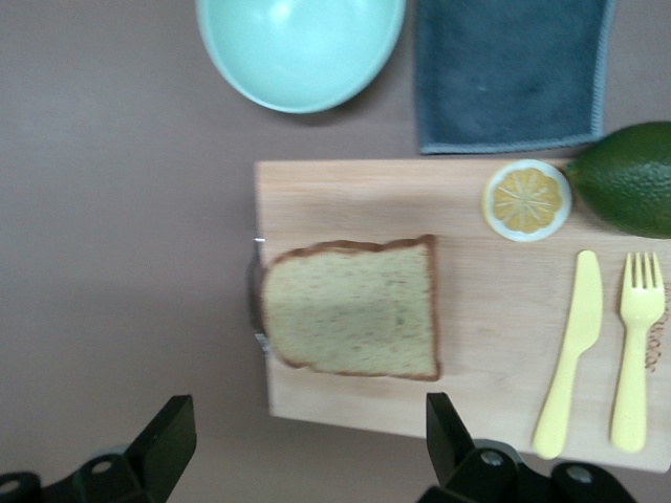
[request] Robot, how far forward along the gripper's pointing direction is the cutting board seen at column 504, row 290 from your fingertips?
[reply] 14.5 cm.
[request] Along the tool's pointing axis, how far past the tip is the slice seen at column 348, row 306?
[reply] 16.2 cm.
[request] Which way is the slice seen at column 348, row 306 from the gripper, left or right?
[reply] Right.
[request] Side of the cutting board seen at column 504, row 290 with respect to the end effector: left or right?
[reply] Right.
